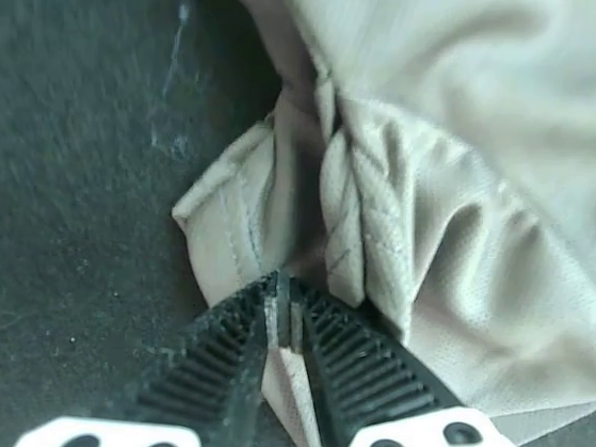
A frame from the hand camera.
How far away does the point at (558, 76) sit from the point where this was shot?
[1] 12.6 cm
[2] 25.9 cm
-> 1
For this image, determine the depth of the point at (586, 291).
[1] 28.4 cm
[2] 13.5 cm
[3] 6.4 cm
-> 2
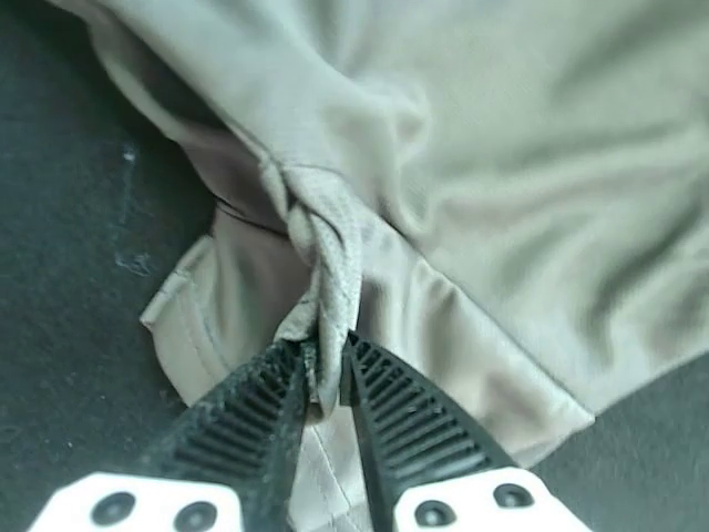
How far away does the point at (150, 186) sit from the point where this was shot?
[1] 22.4 cm
[2] 15.5 cm
[3] 32.4 cm
[4] 10.8 cm
-> 2
For this image, determine the depth of the point at (419, 81).
[1] 22.6 cm
[2] 9.7 cm
[3] 14.8 cm
[4] 6.3 cm
-> 3
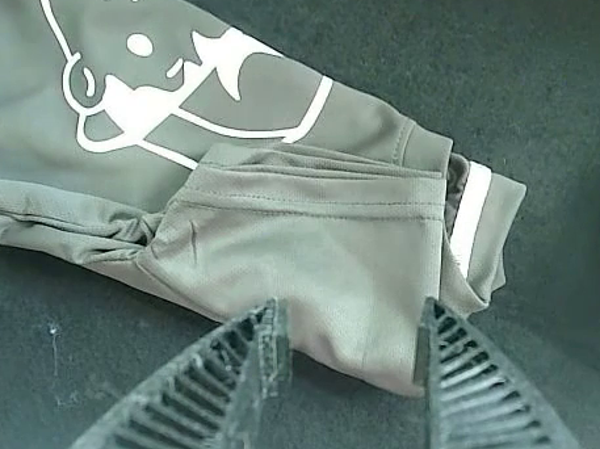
How far away does the point at (163, 118) sit from the point where this was shot?
[1] 43.2 cm
[2] 27.3 cm
[3] 17.2 cm
-> 2
For this image, determine the depth of the point at (466, 435).
[1] 7.1 cm
[2] 4.1 cm
[3] 2.3 cm
[4] 1.3 cm
-> 1
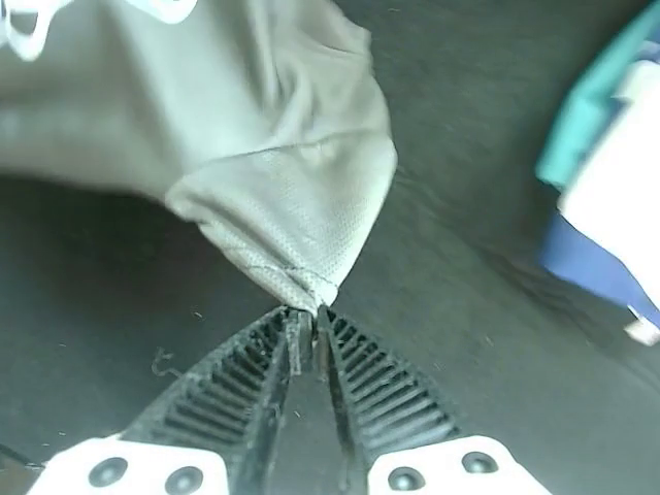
How far away does the point at (59, 439) sit from the point where this was shot?
[1] 57.9 cm
[2] 27.2 cm
[3] 12.8 cm
-> 2
For this image, determine the depth of the point at (98, 232).
[1] 25.8 cm
[2] 99.9 cm
[3] 196.5 cm
[4] 50.7 cm
-> 1
